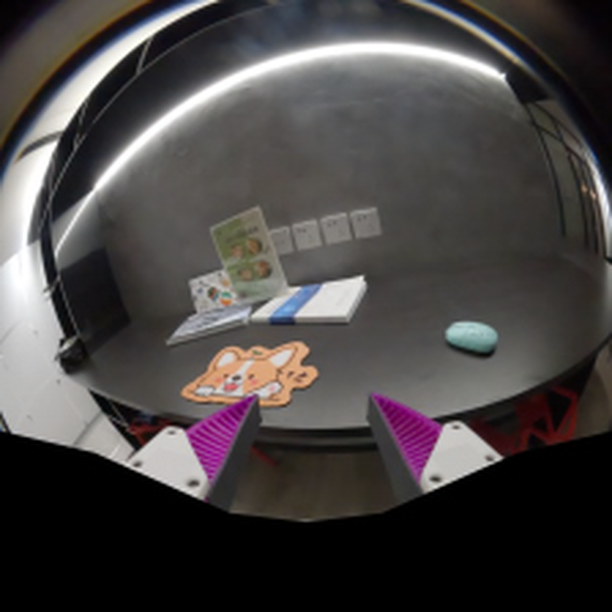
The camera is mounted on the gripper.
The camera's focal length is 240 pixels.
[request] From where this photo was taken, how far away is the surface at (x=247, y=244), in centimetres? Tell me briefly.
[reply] Approximately 77.1 cm.
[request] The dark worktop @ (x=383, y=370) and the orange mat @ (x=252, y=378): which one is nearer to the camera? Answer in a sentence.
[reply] The dark worktop sits closer.
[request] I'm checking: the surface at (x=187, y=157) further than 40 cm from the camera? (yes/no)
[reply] Yes
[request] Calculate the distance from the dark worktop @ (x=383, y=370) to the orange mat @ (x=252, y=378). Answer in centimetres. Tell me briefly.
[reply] Around 24.3 cm, point to point.
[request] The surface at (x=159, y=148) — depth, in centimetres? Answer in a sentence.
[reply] Its depth is about 75.0 cm.
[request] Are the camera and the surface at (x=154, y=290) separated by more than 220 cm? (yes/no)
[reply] No
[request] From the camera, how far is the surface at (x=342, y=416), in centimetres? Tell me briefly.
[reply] Close to 30.8 cm.
